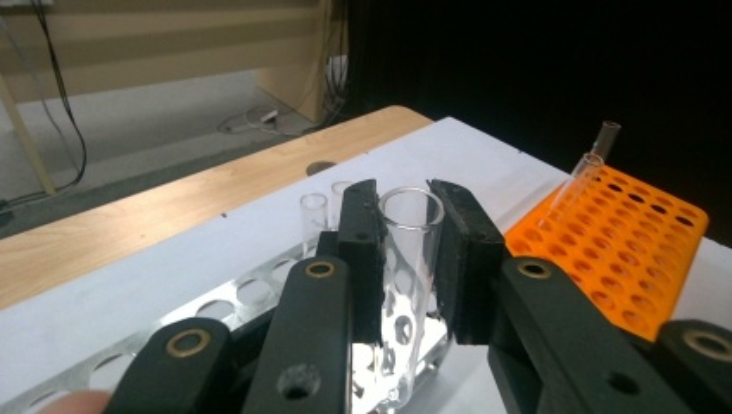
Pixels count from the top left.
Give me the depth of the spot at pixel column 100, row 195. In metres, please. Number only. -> 1.35
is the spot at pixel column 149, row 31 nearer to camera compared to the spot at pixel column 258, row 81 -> Yes
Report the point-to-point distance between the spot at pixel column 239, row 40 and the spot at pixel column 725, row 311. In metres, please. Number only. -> 1.60
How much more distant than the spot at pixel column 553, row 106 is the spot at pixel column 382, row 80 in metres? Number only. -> 0.38
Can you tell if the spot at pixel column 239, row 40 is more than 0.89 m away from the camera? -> Yes
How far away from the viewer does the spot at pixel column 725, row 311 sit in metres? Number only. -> 0.34
